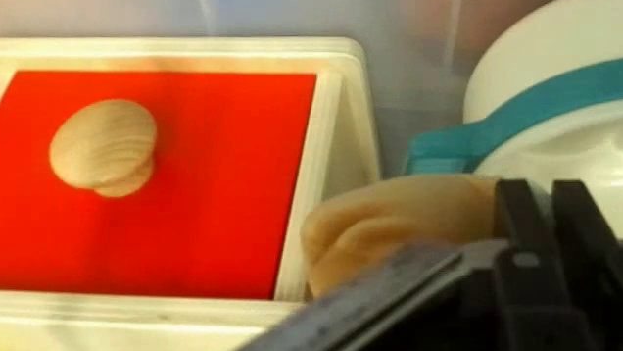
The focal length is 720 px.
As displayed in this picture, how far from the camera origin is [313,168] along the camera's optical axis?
23.3 centimetres

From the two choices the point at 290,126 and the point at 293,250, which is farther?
the point at 290,126

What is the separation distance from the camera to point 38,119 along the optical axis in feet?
0.886

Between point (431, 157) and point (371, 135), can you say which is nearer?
point (431, 157)

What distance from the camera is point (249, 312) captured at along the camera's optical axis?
20.1cm

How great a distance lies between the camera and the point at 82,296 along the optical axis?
21.4 cm

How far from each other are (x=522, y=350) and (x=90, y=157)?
0.166 m

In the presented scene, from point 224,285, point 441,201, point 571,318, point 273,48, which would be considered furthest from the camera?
point 273,48

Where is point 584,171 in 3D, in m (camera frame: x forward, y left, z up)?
(0.260, -0.103, 0.002)

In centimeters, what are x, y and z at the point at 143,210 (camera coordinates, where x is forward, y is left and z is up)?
(23.7, 5.2, -1.1)

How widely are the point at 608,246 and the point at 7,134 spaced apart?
0.214 meters

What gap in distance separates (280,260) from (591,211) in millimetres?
101

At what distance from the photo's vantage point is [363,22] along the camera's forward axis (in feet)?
0.831

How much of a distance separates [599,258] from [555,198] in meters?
0.031

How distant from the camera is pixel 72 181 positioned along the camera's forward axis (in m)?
0.228

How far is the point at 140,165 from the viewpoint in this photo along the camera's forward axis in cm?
22.8

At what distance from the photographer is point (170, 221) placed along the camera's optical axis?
0.232 metres

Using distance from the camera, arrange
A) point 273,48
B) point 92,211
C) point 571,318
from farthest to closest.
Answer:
point 273,48 → point 92,211 → point 571,318

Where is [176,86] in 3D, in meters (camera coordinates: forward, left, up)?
(0.269, 0.048, 0.032)

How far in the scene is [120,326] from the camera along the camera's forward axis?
0.680 ft

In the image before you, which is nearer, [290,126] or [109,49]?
[290,126]

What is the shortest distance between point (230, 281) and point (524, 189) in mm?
95

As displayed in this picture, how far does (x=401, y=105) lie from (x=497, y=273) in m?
0.169
